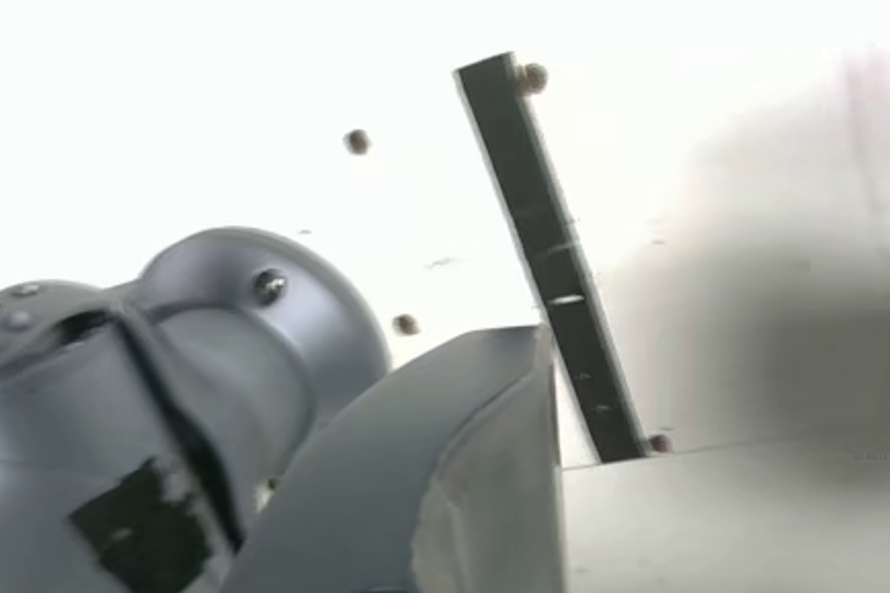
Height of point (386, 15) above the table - 0.0 centimetres.
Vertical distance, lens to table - 25.2 centimetres.
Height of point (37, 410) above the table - 11.7 centimetres.
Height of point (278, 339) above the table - 2.3 centimetres.
